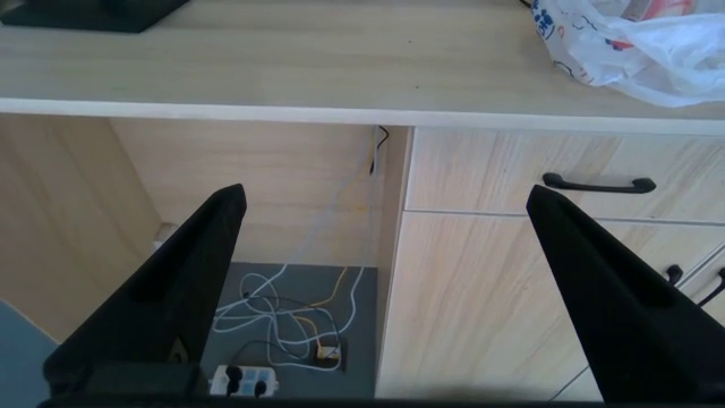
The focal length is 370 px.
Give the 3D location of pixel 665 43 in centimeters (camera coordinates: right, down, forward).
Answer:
(28.8, -16.3, 36.0)

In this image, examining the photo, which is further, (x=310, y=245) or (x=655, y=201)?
(x=310, y=245)

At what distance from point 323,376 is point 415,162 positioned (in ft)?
2.949

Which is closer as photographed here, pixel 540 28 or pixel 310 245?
pixel 540 28

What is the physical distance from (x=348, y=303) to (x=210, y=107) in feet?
3.195

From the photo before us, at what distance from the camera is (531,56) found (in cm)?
48.5

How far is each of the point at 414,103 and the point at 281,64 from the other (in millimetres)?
175

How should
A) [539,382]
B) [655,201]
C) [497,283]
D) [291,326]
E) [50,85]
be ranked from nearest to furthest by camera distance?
[50,85] < [655,201] < [497,283] < [539,382] < [291,326]

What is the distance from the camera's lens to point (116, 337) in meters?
0.071

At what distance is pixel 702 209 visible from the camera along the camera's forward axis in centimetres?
47.6

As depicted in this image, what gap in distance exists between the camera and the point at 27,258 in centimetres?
73.9

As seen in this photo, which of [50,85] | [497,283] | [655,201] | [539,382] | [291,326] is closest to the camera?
[50,85]

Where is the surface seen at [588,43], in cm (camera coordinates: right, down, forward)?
(23.4, -17.8, 39.3)

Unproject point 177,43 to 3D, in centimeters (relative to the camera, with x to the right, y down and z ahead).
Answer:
(-24.8, -22.0, 48.1)

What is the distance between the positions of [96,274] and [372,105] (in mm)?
925

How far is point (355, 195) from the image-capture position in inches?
42.64

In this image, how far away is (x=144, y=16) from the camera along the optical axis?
20.72 inches

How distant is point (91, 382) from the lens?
6.2 cm

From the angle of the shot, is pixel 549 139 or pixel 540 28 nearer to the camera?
pixel 549 139

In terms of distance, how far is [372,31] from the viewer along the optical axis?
53.6 centimetres

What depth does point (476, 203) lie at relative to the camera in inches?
18.33

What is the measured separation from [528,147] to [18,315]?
3.344 feet

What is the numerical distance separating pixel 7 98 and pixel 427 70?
17.34 inches
